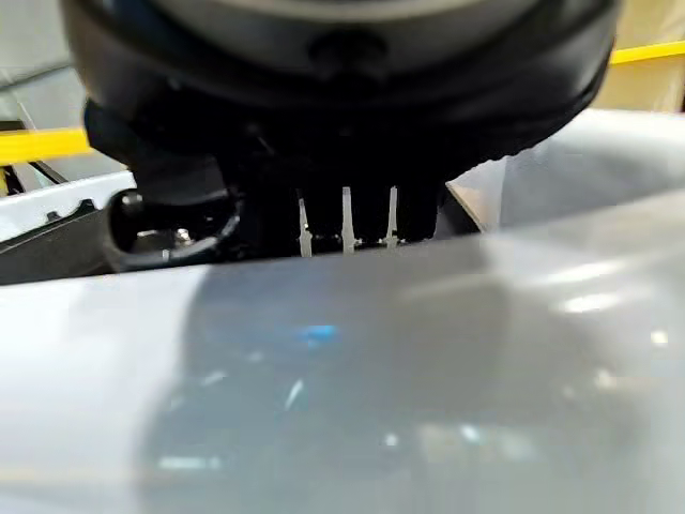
what depth is point [599, 164] at
Report lengths in cm. Use a full sentence.
Point [599, 164] is at a depth of 12.4cm.
Measure how far point [145, 490] and point [72, 271] are from each other. Report lengths in cm. Use a full sentence.
As the crow flies, point [145, 490] to point [72, 271] is 11.7cm.
Where along the depth axis is point [120, 196], counting from the camera, in cm? Use a full sentence.
From the viewpoint of this photo, point [120, 196] is 8.1cm away.
What's the distance from my viewpoint to point [109, 323], in cm? Use a full sentence.
From the lens, point [109, 323] is about 7.2cm away.
Next, the distance between point [120, 196] and point [109, 323]. Report lengths in cm. Use a full sentence.
Point [120, 196] and point [109, 323] are 3.2cm apart.
Is point [145, 490] nearer the camera than point [72, 271] is? Yes or no?
yes
Point [472, 408]: more than 10cm from the lens or not? Yes or no?
no
